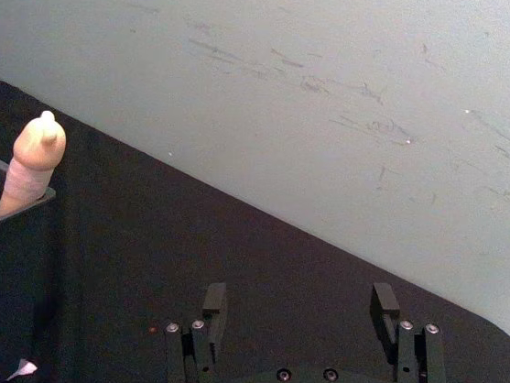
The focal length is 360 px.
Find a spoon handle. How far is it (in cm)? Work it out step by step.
Location: (32, 164)
Opposite edges: (18, 211), (51, 112)
Apparent span = sqrt((51 - 18)^2 + (211 - 112)^2) = 104 px
Actual span: about 4.5 cm
Depth = focal length * actual span / apparent span = 360 * 4.5 / 104 = 15.6 cm
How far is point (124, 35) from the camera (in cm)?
43.3
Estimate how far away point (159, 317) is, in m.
0.281
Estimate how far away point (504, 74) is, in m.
0.336
